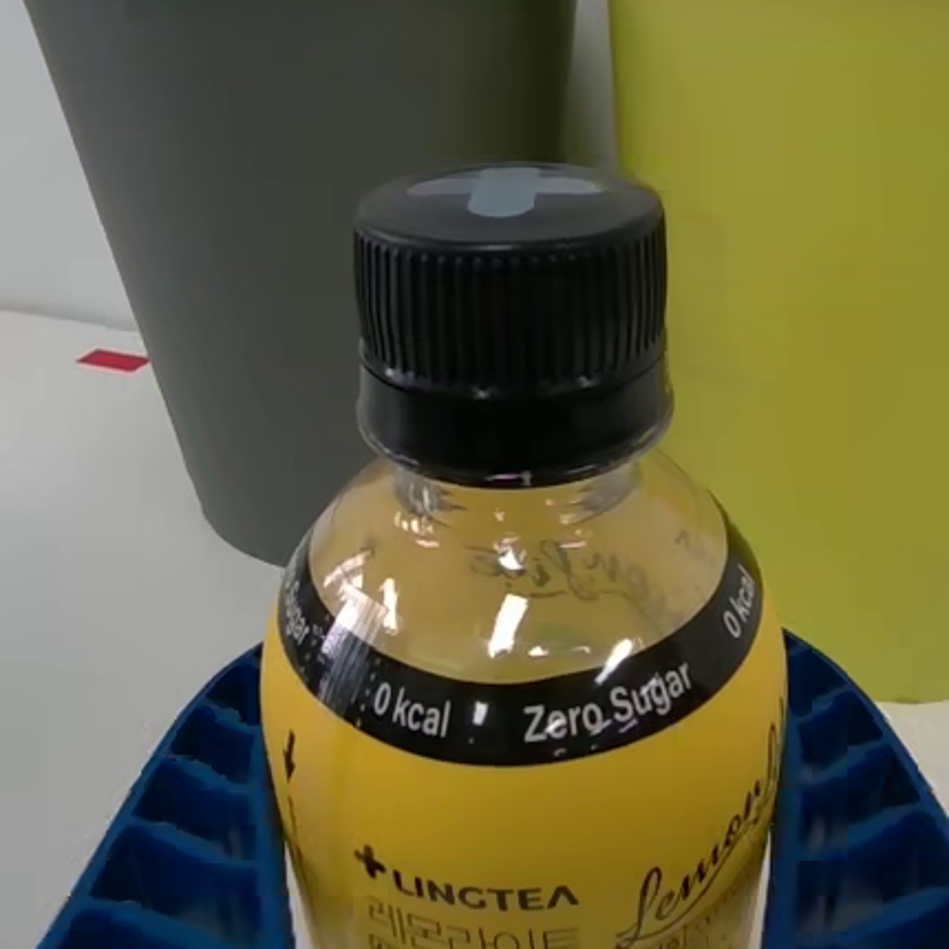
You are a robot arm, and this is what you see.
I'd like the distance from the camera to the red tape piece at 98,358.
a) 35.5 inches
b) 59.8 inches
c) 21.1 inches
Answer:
c
